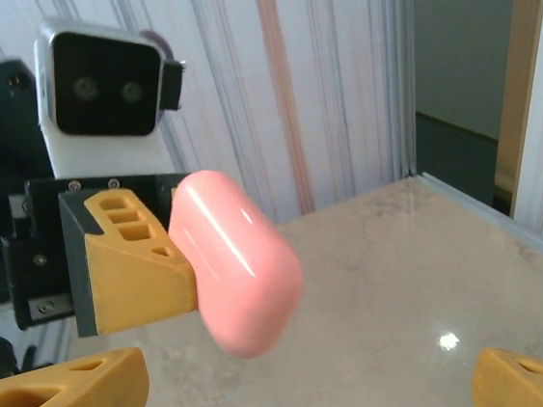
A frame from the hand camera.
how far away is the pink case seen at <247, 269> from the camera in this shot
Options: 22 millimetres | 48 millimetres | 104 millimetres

104 millimetres

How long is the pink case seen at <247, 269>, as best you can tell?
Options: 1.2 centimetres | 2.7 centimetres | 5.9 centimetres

5.9 centimetres

